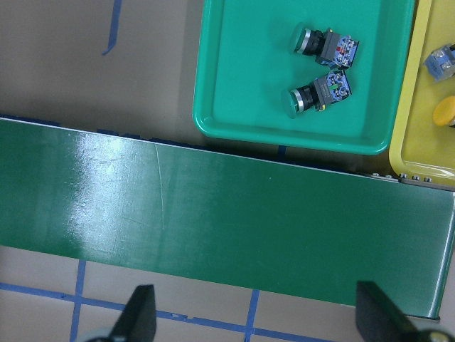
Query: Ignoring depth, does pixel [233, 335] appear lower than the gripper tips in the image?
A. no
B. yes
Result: B
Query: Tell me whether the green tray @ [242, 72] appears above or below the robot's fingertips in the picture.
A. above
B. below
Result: A
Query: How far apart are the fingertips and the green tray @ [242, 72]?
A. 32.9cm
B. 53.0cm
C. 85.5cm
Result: A
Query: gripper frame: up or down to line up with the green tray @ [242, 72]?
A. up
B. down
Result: A
